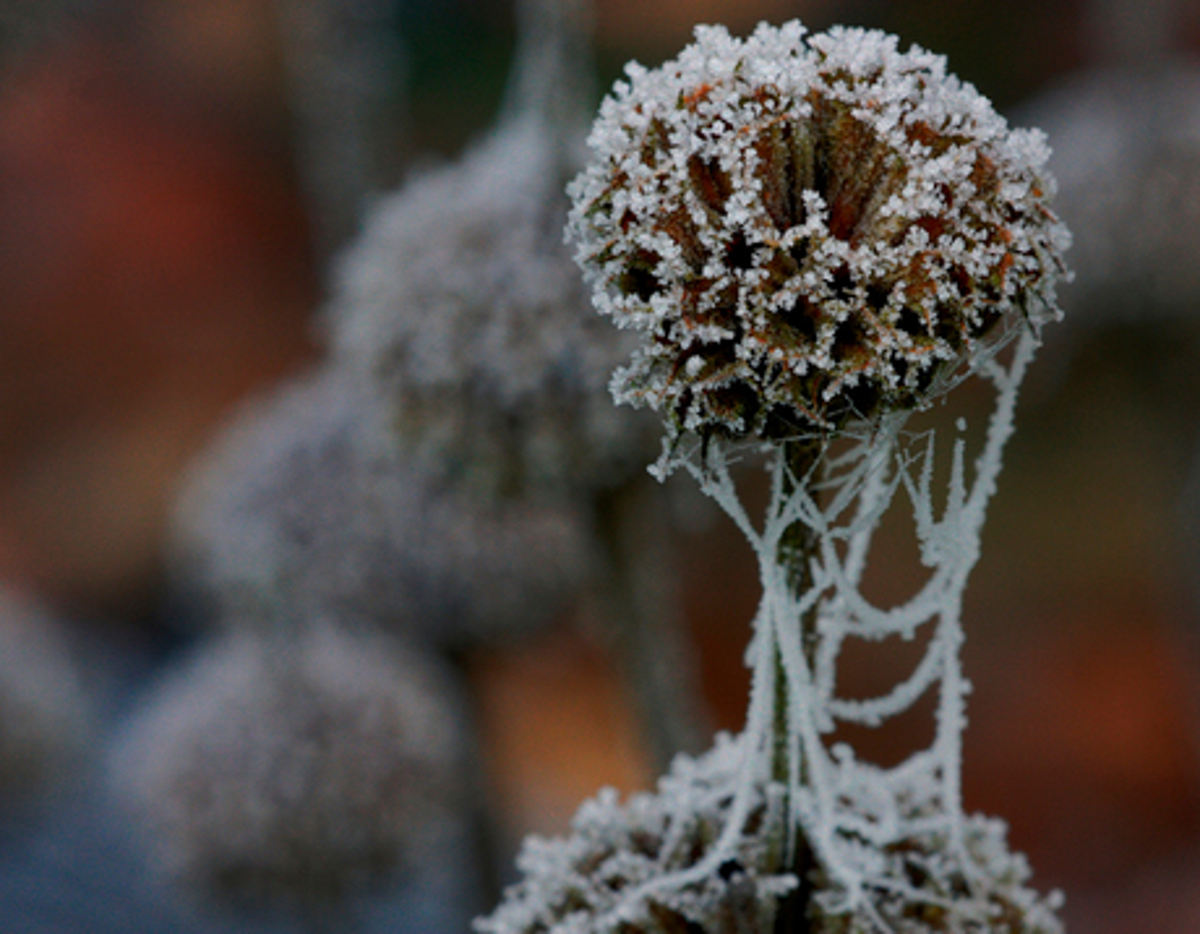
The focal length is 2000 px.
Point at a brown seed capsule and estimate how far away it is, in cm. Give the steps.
Position in the image: (810, 228)
Edges: (580, 243), (1050, 212)
Size in pixels = √((1050 - 580)² + (243 - 212)²) = 471 px
Actual size ≈ 3.8 cm
Distance = focal length · actual size / size in pixels = 2000 · 3.8 / 471 = 16.1 cm
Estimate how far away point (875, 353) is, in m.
0.16
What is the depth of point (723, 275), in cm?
16.0
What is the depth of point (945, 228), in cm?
16.0
